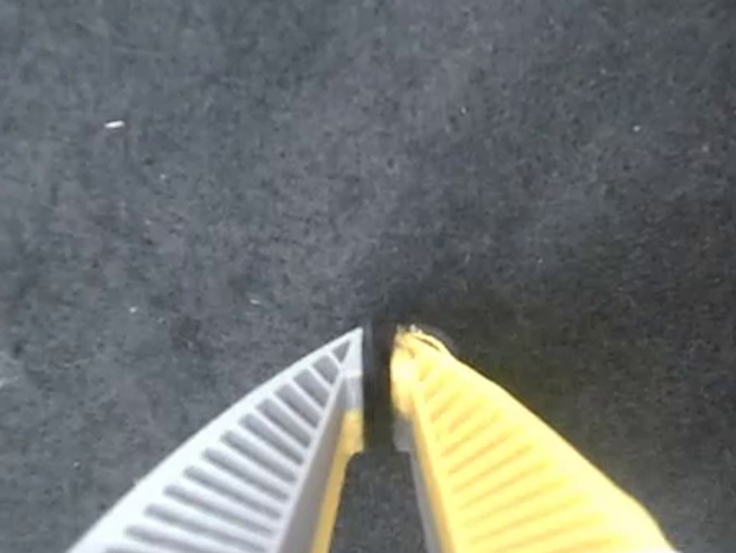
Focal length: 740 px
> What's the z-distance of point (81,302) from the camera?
~13.2 centimeters.
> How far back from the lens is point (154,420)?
~13.8 centimeters.
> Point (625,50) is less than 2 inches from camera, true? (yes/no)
No.
